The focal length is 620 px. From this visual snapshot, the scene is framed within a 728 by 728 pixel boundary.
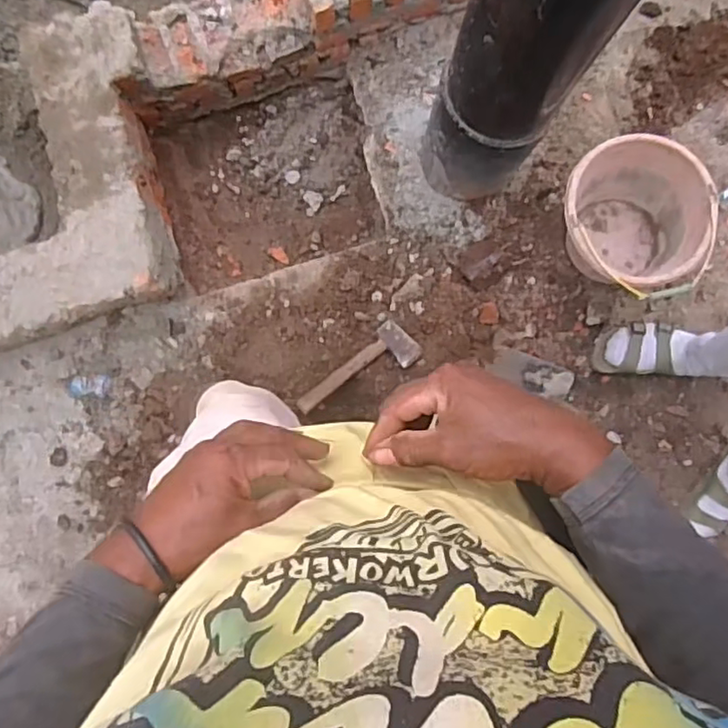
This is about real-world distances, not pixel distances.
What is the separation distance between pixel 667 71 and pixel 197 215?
41.55 inches

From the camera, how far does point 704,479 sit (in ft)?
4.306

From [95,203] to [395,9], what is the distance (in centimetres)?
69.4

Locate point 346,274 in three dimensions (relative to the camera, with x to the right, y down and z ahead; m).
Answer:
(-0.039, -0.192, 1.327)

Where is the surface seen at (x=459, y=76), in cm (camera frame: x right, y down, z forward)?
(13.5, -40.9, 87.7)

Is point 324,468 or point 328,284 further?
point 328,284

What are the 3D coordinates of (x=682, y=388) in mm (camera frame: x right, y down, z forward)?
(676, 52, 1309)

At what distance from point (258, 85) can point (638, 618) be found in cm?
128.8

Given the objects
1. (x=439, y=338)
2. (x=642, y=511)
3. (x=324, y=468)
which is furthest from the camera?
(x=439, y=338)

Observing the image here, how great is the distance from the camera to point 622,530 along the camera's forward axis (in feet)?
1.136

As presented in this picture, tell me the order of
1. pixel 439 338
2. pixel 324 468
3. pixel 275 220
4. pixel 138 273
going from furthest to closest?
pixel 275 220, pixel 439 338, pixel 138 273, pixel 324 468

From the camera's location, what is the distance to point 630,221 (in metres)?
1.291

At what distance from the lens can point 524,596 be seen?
9.89 inches

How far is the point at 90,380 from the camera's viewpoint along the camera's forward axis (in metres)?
1.271

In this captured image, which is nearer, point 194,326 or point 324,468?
point 324,468

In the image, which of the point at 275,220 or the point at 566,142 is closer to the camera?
the point at 566,142

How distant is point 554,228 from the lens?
1300 mm

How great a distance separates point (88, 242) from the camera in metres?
1.147

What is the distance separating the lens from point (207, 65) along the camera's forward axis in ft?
3.987

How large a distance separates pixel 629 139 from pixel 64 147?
1040 mm

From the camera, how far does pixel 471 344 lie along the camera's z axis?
4.173 ft

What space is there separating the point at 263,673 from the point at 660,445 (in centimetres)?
130.9

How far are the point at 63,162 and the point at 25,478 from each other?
25.26 inches
